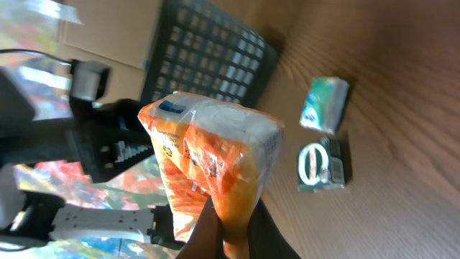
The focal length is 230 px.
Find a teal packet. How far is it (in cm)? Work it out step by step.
Pixel: (325, 101)
Edges: (317, 130), (331, 77)
Apparent size = √((331 - 317)² + (130 - 77)²) = 55 px
Actual size ≈ 7.5 cm
Depth = focal length × actual size / apparent size = 230 × 7.5 / 55 = 31.4 cm
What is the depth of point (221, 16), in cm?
49.1
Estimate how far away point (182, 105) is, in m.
0.098
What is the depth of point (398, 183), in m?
0.233
